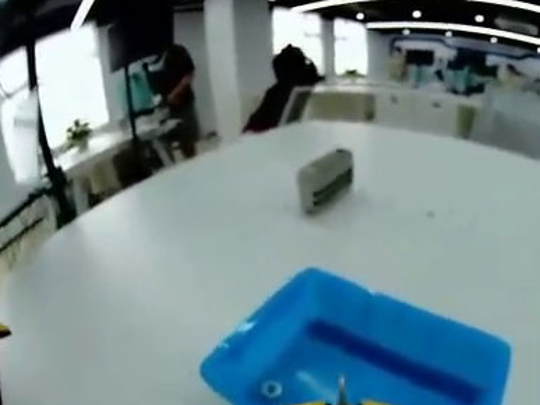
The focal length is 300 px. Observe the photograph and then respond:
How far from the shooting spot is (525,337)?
6.65 inches

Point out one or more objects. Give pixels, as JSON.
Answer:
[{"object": "tweezers", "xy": [339, 393]}]

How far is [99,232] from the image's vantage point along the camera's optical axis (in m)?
0.522

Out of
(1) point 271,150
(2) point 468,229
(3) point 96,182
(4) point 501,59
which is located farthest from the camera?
(4) point 501,59

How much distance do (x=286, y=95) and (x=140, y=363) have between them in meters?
1.676

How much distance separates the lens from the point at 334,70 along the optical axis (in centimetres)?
576.5

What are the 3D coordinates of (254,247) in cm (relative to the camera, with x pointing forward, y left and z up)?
(37.5, 2.0, -5.7)

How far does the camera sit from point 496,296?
0.728 feet

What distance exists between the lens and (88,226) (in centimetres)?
56.4

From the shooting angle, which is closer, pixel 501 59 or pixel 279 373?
pixel 279 373

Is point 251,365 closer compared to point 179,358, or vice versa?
point 251,365

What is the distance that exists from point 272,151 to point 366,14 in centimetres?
616.6

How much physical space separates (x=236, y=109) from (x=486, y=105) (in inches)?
133.90

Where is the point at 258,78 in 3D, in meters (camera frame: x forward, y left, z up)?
(4.054, 0.238, 1.792)

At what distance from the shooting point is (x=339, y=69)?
225.50 inches

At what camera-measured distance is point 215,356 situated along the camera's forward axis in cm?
16.9

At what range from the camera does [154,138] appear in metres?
2.100

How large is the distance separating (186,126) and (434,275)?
2.511 meters
